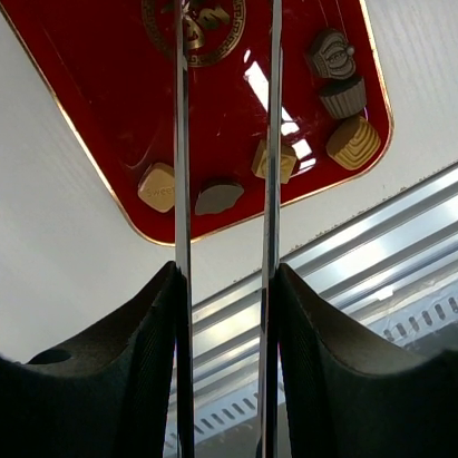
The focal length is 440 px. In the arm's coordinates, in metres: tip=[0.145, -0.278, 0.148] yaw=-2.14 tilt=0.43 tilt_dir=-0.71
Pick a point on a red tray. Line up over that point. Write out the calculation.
Red tray: at (90, 15)
Going straight down, the gripper lands at: (213, 156)
Gap right in the image ~ -0.064 m
Gap up in the image ~ 0.079 m
Image right, in the arm's axes = (cos(yaw), sin(yaw)) = (cos(-2.14), sin(-2.14)) = (-0.539, -0.842)
Image up, in the arm's axes = (-sin(yaw), cos(yaw)) = (0.842, -0.539)
Move = gap right * image right + gap up * image up = -0.064 * (-0.539, -0.842) + 0.079 * (0.842, -0.539) = (0.101, 0.011) m
New position = tip + move = (0.145, -0.278) + (0.101, 0.011) = (0.246, -0.267) m
Distance to move = sqrt(0.101**2 + 0.011**2) = 0.102 m
Lined up before moving (within 0.02 m)? 0.102 >= 0.02, so no
